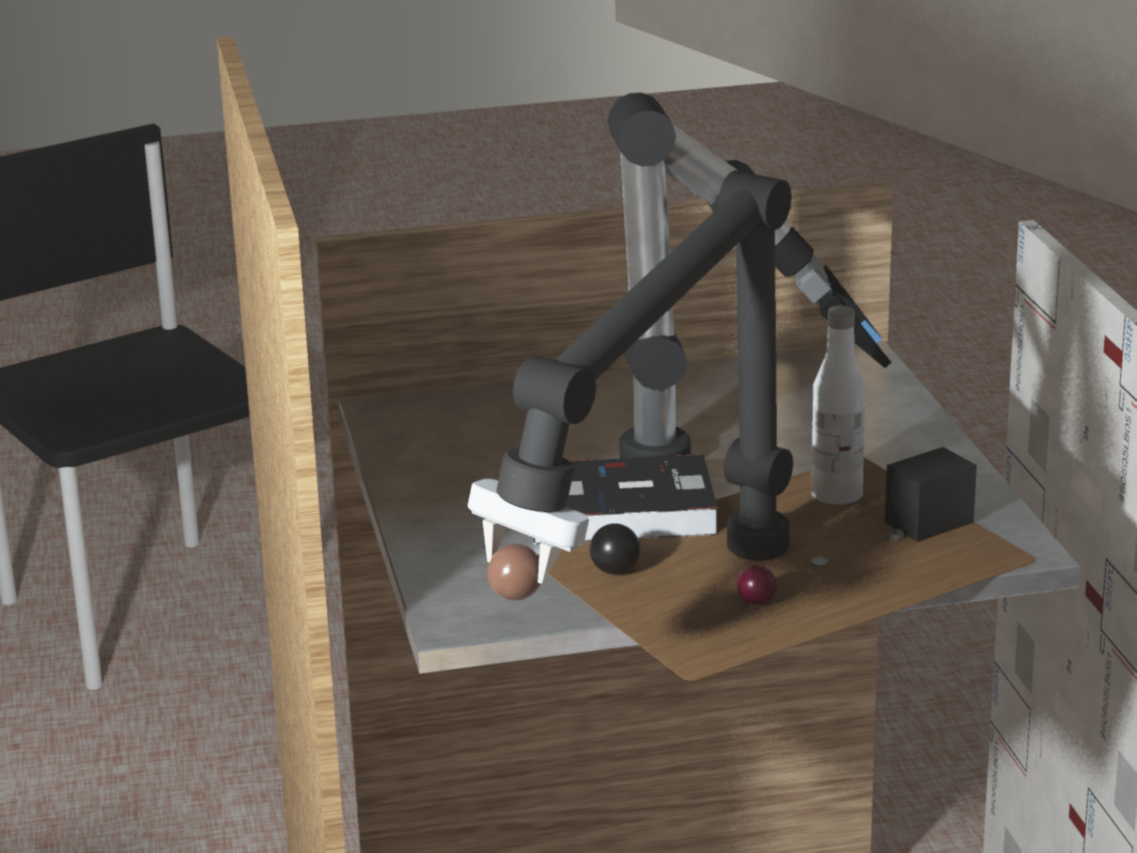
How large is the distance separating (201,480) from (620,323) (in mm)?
2799

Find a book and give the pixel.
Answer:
(645,495)

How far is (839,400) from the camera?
9.149ft

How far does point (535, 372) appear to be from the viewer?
228.5cm

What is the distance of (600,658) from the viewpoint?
3415 millimetres

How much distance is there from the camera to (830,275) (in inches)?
116.34

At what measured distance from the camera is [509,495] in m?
2.30

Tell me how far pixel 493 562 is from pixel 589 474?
1.747 feet

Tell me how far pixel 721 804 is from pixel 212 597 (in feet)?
4.48

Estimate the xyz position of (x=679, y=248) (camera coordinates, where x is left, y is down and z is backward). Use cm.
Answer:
(-11.2, -17.9, -245.7)

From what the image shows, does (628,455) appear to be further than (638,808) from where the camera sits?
No

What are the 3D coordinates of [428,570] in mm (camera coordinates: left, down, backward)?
(156, 160, -2725)

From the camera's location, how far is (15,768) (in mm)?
4060

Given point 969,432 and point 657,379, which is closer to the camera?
point 657,379

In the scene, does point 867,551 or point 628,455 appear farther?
point 628,455

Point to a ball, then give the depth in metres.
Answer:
(614, 549), 2.669 metres

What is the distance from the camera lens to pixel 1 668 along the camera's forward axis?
4.36 m

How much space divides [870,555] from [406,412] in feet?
2.23

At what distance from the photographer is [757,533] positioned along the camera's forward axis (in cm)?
271.0
